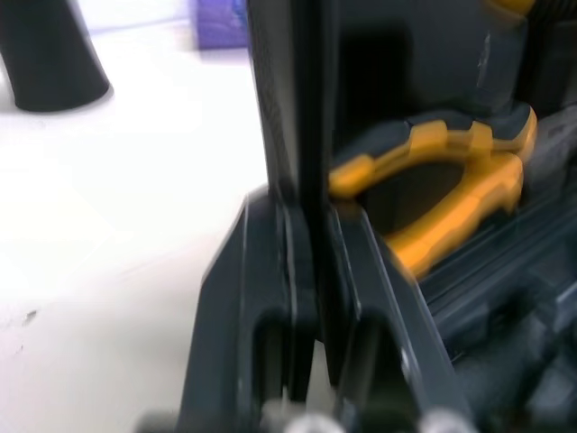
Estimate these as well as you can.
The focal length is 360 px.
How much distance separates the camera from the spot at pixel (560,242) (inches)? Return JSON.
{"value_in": 5.8}
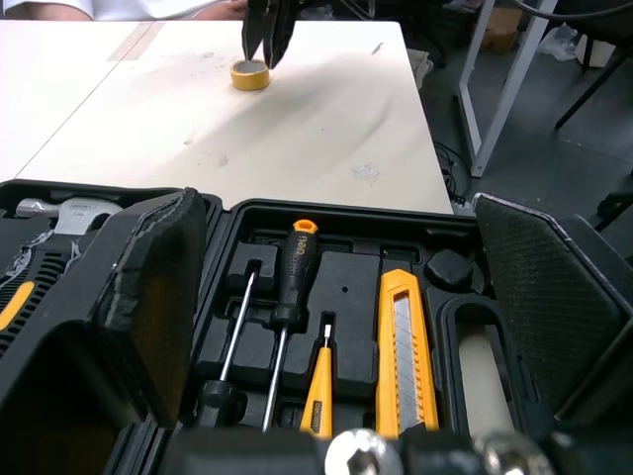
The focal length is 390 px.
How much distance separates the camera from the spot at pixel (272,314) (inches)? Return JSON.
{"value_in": 9.3}
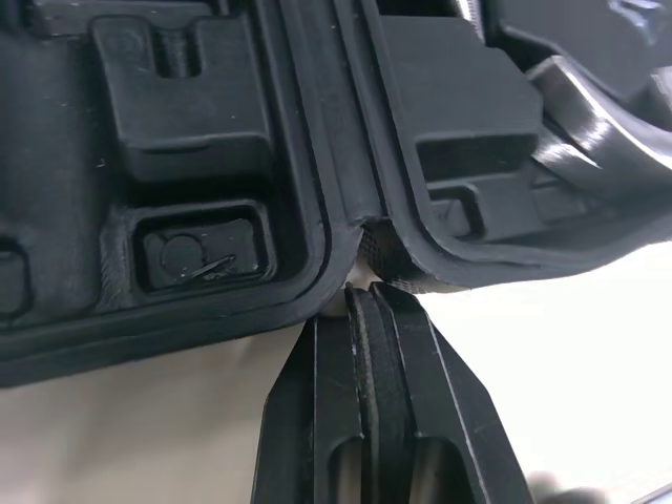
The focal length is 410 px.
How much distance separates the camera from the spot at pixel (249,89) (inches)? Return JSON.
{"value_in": 3.1}
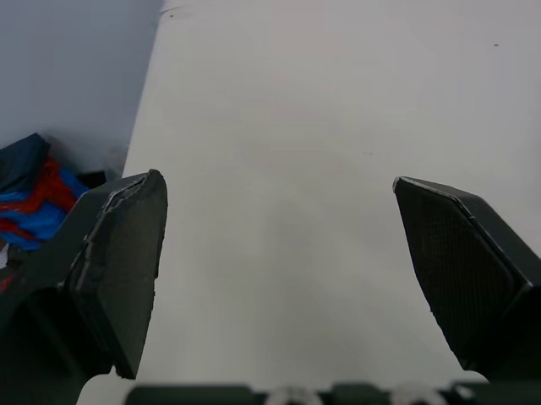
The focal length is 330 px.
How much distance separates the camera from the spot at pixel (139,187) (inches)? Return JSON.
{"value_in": 3.1}
